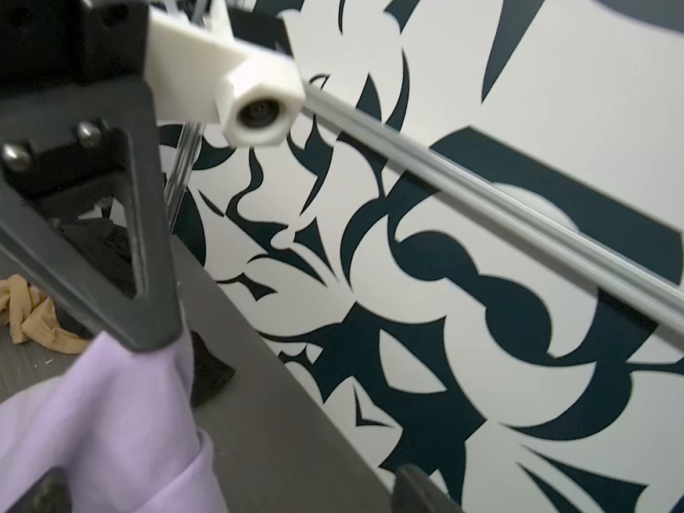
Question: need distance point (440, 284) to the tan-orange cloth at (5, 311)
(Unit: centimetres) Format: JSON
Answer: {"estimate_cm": 62}

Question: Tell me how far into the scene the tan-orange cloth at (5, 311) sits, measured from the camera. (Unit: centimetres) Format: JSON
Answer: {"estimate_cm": 45}

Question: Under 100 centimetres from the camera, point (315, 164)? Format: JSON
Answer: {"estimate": true}

